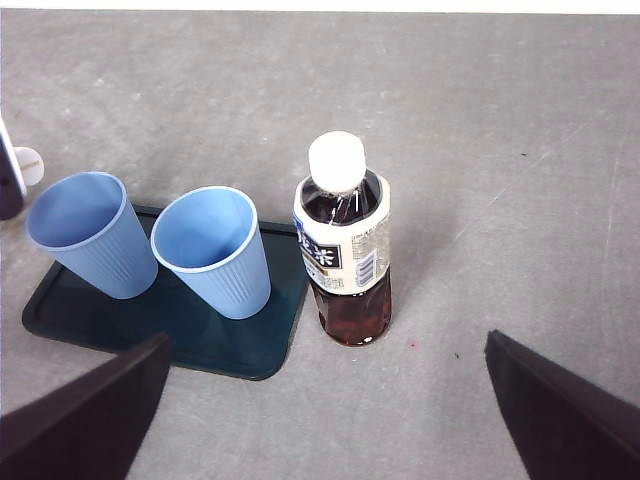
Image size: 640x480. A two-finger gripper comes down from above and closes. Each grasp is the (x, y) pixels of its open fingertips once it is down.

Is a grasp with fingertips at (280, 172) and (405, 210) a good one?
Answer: Yes

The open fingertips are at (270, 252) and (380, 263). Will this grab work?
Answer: No

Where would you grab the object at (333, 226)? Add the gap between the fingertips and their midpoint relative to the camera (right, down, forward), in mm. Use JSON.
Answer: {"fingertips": [[273, 174], [407, 220]], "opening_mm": 89, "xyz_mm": [5, -25, 267]}

